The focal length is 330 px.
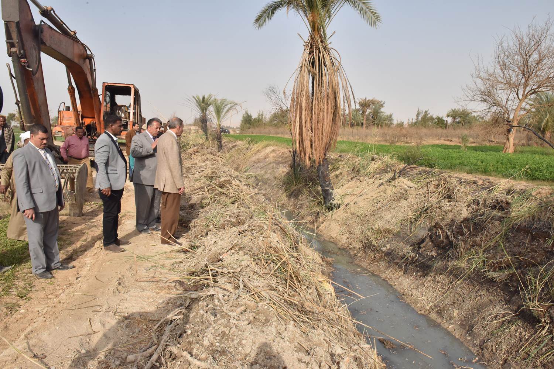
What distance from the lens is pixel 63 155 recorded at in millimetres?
7215

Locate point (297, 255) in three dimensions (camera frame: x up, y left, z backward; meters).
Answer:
(-0.78, -0.23, -3.63)

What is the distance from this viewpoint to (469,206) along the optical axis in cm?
524

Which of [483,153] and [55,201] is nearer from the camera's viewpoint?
[55,201]

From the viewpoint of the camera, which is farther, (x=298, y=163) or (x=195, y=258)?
(x=298, y=163)

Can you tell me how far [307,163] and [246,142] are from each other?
415 inches

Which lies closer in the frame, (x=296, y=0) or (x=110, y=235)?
(x=110, y=235)

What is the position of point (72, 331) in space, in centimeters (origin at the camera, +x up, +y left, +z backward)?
(-119, 165, -270)

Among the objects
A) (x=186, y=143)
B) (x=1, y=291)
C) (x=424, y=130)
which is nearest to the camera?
(x=1, y=291)

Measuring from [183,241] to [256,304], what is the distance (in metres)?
2.30

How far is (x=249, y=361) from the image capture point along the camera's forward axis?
88.0 inches

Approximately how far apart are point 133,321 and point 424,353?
2.84 m

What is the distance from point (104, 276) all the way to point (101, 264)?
1.37ft

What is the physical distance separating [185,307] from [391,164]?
6.87 meters

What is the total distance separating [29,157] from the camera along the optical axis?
3.58 m

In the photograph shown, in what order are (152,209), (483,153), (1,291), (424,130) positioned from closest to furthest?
(1,291) → (152,209) → (483,153) → (424,130)

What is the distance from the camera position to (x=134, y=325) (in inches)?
110

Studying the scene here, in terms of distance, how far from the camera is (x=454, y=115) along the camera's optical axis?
1364 inches

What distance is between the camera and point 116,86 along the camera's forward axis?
11.7m

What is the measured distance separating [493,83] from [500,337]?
14.3 meters

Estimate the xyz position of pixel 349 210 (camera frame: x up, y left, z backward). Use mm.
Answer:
(-546, -1536, -7090)

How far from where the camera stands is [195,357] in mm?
2238

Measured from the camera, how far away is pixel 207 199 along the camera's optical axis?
232 inches
